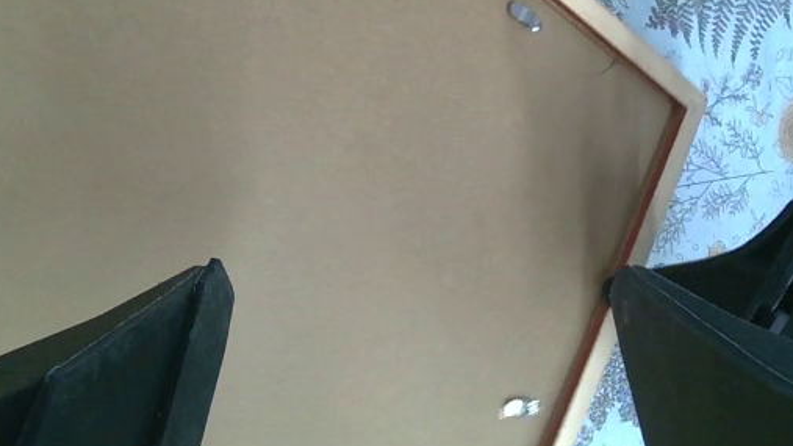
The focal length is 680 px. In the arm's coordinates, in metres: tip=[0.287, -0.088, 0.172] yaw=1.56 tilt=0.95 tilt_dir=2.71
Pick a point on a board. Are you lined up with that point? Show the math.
Board: pixel (152, 52)
Spot straight below the gripper: (242, 220)
Gap right in the picture ≈ -0.036 m
Gap up in the picture ≈ 0.068 m
Picture right, in the arm's axes = (cos(yaw), sin(yaw)) = (cos(1.56), sin(1.56)) = (0.011, 1.000)
Picture up, in the arm's axes = (-sin(yaw), cos(yaw)) = (-1.000, 0.011)
Move = gap right × picture right + gap up × picture up = -0.036 × (0.011, 1.000) + 0.068 × (-1.000, 0.011) = (-0.068, -0.035) m
Target = tip + move = (0.287, -0.088) + (-0.068, -0.035) = (0.219, -0.123) m
Distance to move = √((-0.068)² + (-0.035)²) = 0.076 m
Lined up (within 0.02 m)? 0.076 ≥ 0.02, so no
